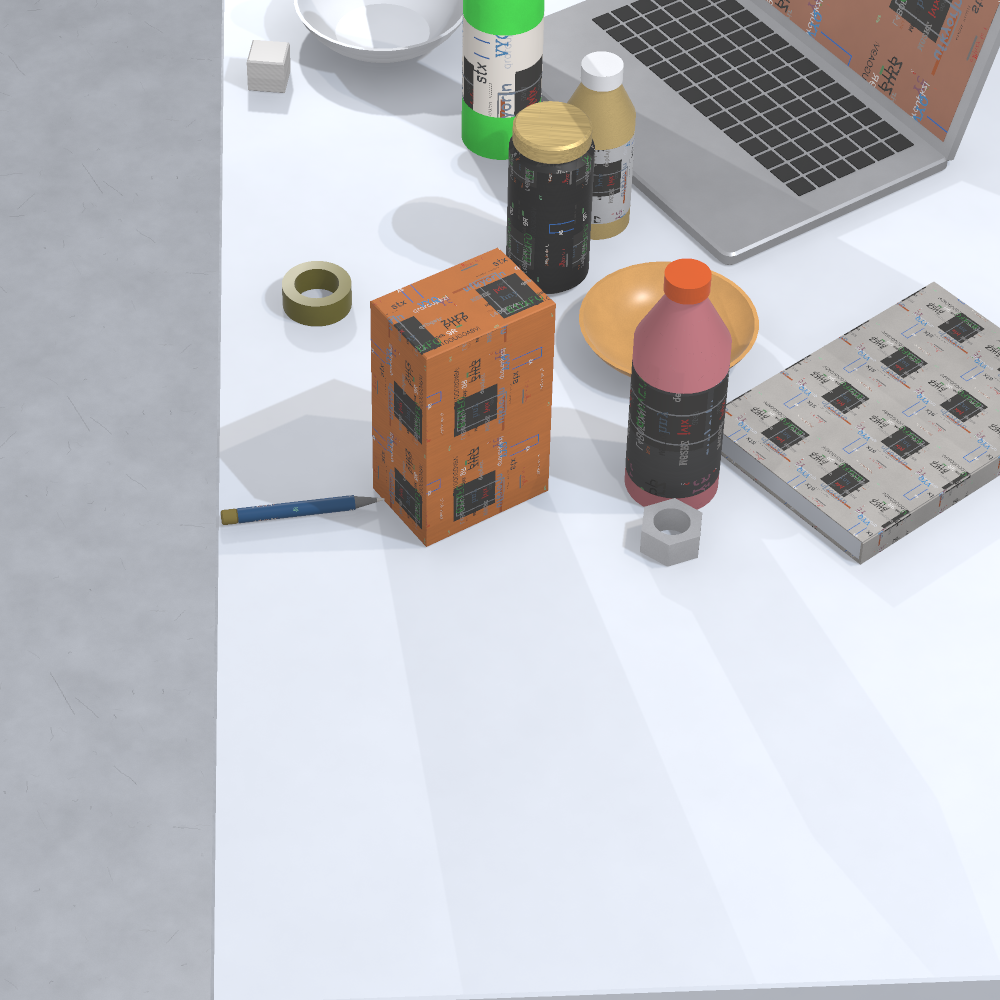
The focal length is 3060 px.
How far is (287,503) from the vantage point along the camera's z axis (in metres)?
2.03

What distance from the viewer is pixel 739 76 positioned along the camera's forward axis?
93.23 inches

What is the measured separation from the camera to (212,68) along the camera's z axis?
357.2 centimetres

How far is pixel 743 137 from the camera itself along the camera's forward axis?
2314mm

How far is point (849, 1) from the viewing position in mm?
2355

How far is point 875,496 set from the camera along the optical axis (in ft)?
6.66

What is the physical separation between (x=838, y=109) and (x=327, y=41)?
39.6 cm

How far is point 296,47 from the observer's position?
2.41 meters

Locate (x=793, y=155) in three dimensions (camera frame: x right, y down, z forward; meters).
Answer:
(0.221, -0.259, 2.300)

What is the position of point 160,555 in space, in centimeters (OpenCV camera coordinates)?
(-33.4, 5.5, 301.0)

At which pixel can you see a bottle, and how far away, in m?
(678, 392), 1.967 m

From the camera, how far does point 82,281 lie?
10.825ft

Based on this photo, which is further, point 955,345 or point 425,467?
point 955,345

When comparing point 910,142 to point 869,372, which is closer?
point 869,372

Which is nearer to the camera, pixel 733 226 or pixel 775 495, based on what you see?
pixel 775 495

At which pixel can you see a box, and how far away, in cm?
[461,395], 194.2 cm

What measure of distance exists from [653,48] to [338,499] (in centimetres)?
55.2

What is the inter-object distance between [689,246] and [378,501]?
1.153 ft

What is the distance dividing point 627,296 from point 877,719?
41.3cm
